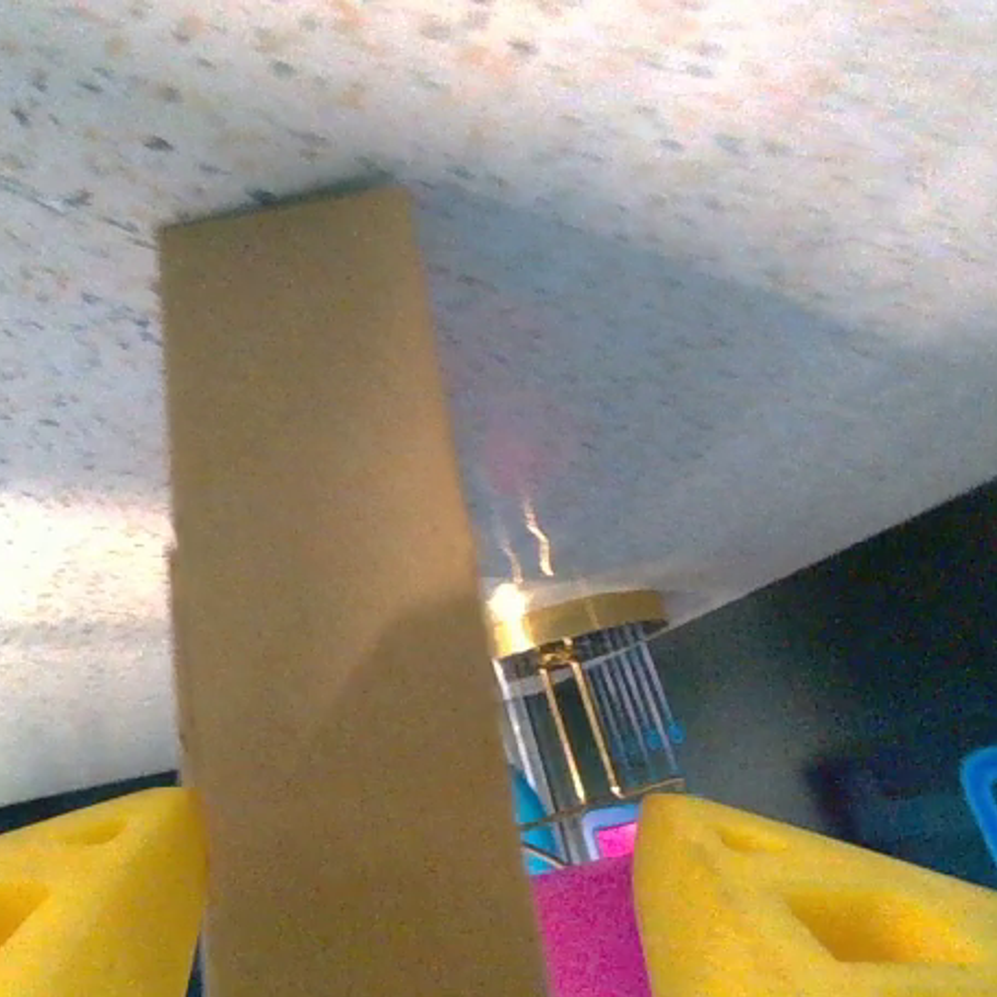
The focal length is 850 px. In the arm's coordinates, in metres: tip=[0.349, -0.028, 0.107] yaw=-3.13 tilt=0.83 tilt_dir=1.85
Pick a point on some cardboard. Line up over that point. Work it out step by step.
Cardboard: at (370, 917)
Going straight down, the gripper lands at: (238, 144)
Offset right in the picture: about -0.008 m (measured in the arm's xy plane; from this camera angle, the point appears right of the landing spot)
Offset up in the picture: about -0.015 m
Picture right, in the arm's axes = (cos(yaw), sin(yaw)) = (cos(-3.13), sin(-3.13)) = (-1.000, -0.012)
Picture up, in the arm's axes = (-sin(yaw), cos(yaw)) = (0.012, -1.000)
Move = offset right * picture right + offset up * picture up = -0.008 * (-1.000, -0.012) + (-0.015) * (0.012, -1.000) = (0.008, 0.015) m
Target = tip + move = (0.349, -0.028) + (0.008, 0.015) = (0.357, -0.013) m
Length of the move = sqrt(0.008^2 + 0.015^2) = 0.017 m
Lined up before the move (within 0.02 m)? 0.017 < 0.02, so yes
